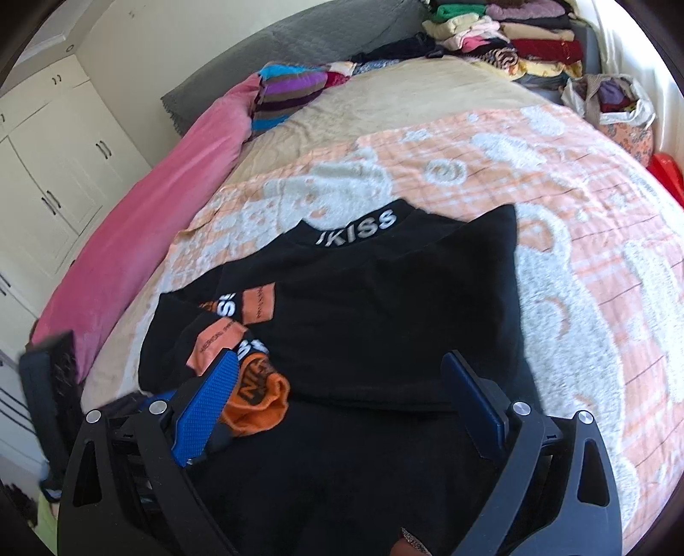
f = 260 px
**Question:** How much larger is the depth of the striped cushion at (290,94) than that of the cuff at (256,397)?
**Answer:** 680 mm

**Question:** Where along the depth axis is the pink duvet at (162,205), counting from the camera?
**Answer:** 553 mm

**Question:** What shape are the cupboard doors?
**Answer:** The cupboard doors are rectangular.

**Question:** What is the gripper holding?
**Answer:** Nothing clearly visible

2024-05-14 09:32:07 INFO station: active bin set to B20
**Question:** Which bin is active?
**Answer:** Bin B20

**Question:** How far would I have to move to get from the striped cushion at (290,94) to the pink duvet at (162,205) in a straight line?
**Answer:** 702 mm

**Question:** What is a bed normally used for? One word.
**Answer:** Sleeping

